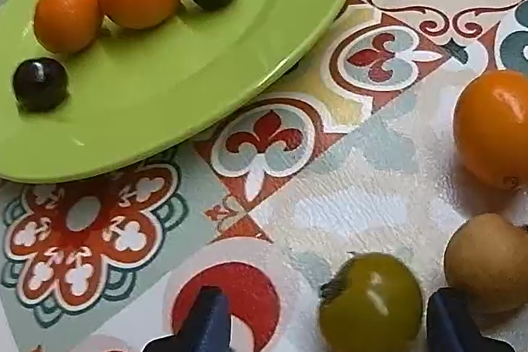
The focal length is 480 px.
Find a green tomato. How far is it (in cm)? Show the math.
Pixel: (369, 307)
Edge pixels: (319, 308), (423, 308)
Size in pixels = 423 - 319 = 104 px
Physical size ≈ 2.6 cm
Depth = focal length * physical size / size in pixels = 480 * 2.6 / 104 = 12.0 cm
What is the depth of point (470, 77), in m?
0.174
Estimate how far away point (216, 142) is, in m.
0.172
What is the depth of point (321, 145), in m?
0.165
